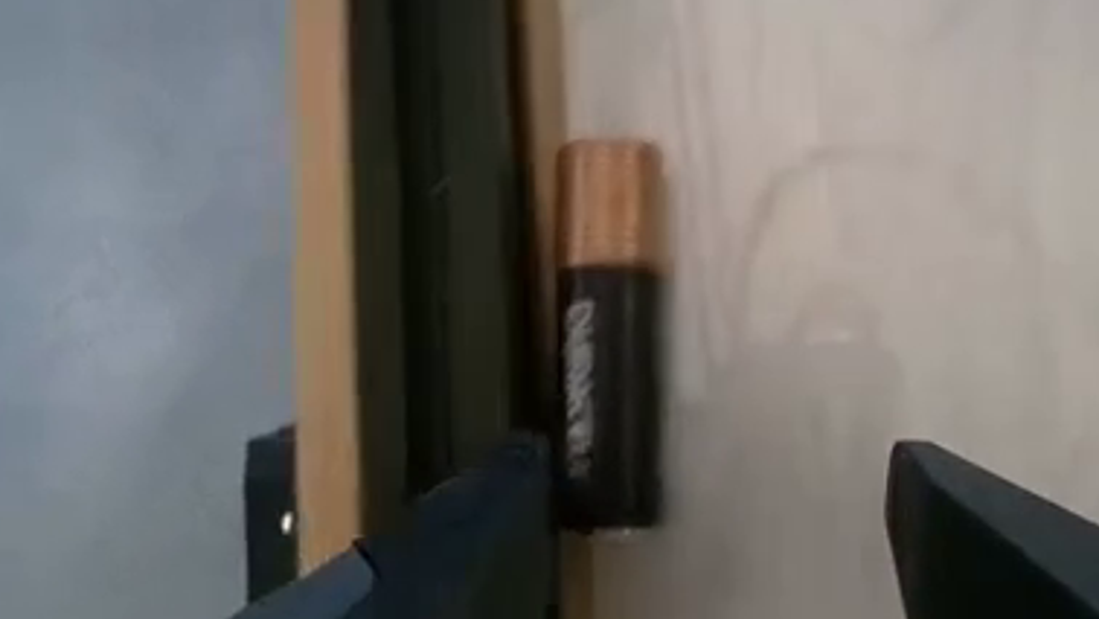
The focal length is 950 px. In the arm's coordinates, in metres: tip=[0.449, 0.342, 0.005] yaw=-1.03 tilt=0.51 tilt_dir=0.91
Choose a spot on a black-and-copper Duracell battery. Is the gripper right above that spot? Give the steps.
Black-and-copper Duracell battery: at (614, 260)
Where the gripper would land: (702, 486)
Error right in the image ≈ -0.010 m
Error up in the image ≈ 0.027 m
Image right, in the arm's axes = (cos(yaw), sin(yaw)) = (cos(-1.03), sin(-1.03)) = (0.515, -0.857)
Image up, in the arm's axes = (-sin(yaw), cos(yaw)) = (0.857, 0.515)
Move = error right × image right + error up × image up = -0.010 × (0.515, -0.857) + 0.027 × (0.857, 0.515) = (0.018, 0.022) m
Goal = tip + move = (0.449, 0.342) + (0.018, 0.022) = (0.467, 0.364) m
Distance to move = √(0.018² + 0.022²) = 0.028 m
Lined up (within 0.02 m)? 0.028 ≥ 0.02, so no
